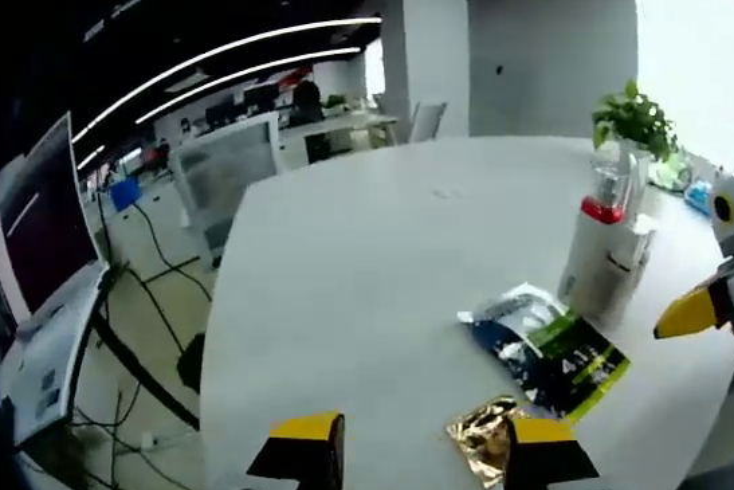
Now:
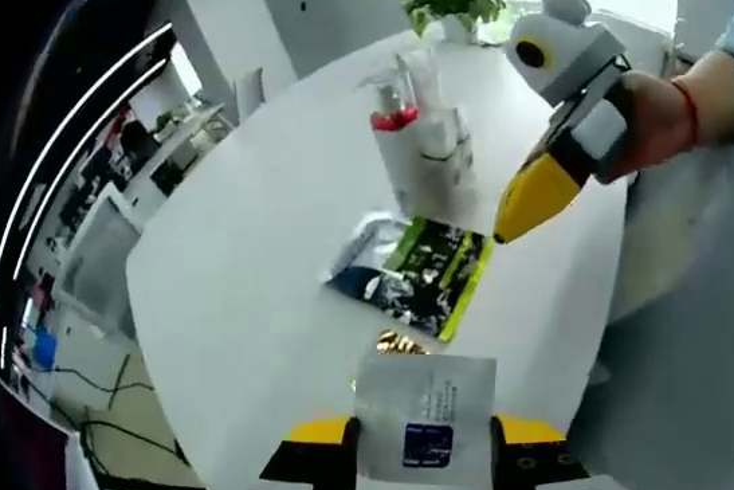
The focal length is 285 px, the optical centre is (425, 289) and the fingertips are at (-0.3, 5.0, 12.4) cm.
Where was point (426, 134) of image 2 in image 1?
[620, 240]
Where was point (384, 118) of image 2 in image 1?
[595, 206]
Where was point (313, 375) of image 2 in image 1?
[405, 398]
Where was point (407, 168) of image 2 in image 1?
[589, 261]
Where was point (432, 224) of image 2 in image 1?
[583, 323]
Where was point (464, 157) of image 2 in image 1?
[636, 278]
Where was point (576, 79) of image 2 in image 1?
out of view
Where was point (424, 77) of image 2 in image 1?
[637, 188]
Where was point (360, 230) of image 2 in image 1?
[513, 295]
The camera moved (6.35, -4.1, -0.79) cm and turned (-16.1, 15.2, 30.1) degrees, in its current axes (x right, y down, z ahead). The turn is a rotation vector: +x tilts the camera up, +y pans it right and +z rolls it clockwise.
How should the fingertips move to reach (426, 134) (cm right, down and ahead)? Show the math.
In image 1: (620, 240)
Lens distortion: too large to triangulate
Estimated depth ≈ 22.5 cm
Right of the camera ≈ 0.1 cm
Down from the camera ≈ -13.7 cm
From the fingertips = (right, down, depth) - fingertips = (0.1, -13.7, 22.5) - (-0.3, 5.0, 12.4) = (0.4, -18.7, 10.1) cm
Between the fingers? no
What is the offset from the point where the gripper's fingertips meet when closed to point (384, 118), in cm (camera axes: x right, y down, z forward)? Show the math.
In image 1: (595, 206)
Lens distortion: too large to triangulate
Estimated depth ≈ 21.4 cm
Right of the camera ≈ -3.5 cm
Down from the camera ≈ -14.9 cm
From the fingertips = (right, down, depth) - fingertips = (-3.5, -14.9, 21.4) - (-0.3, 5.0, 12.4) = (-3.2, -19.9, 9.0) cm
Between the fingers? no
